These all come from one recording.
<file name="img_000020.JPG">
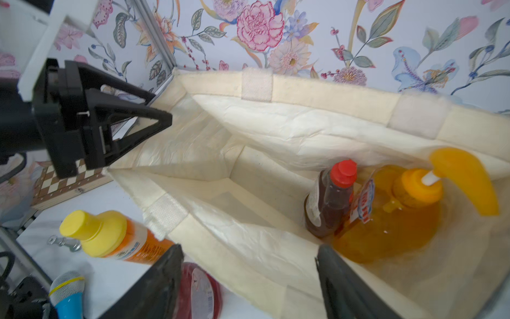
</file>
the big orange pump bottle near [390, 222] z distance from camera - 21 centimetres
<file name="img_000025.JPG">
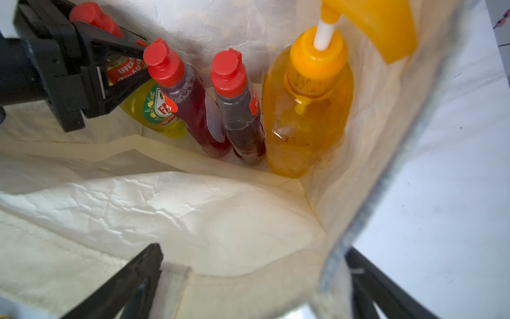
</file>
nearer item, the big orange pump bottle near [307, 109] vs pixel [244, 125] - The big orange pump bottle near [307, 109]
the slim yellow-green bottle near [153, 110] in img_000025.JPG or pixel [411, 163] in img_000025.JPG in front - The slim yellow-green bottle near [153, 110] in img_000025.JPG
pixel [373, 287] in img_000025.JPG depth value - 7 centimetres
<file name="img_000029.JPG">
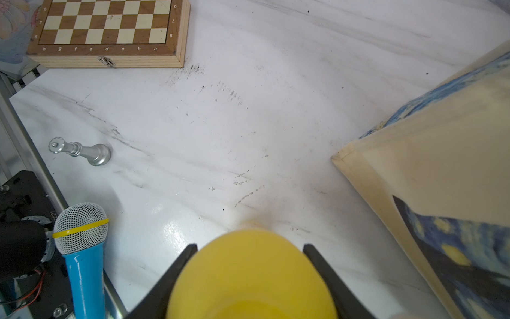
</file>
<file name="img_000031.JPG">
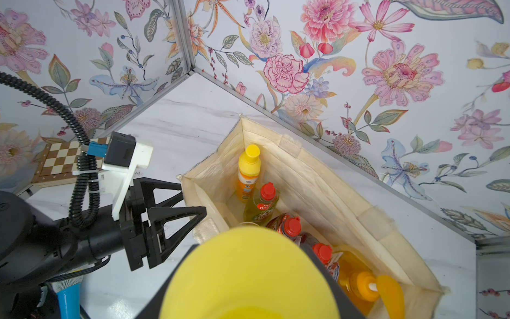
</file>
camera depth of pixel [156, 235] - 21 centimetres
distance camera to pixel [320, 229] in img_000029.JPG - 25 centimetres
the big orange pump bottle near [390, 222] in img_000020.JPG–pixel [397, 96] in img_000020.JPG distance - 13 centimetres
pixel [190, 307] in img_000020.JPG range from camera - 25 centimetres
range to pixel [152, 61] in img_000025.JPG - 14 centimetres
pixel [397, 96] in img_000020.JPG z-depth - 19 centimetres
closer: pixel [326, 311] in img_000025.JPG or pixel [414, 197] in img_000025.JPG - Pixel [326, 311] in img_000025.JPG
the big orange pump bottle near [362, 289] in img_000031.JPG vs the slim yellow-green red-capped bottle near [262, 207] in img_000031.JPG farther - The slim yellow-green red-capped bottle
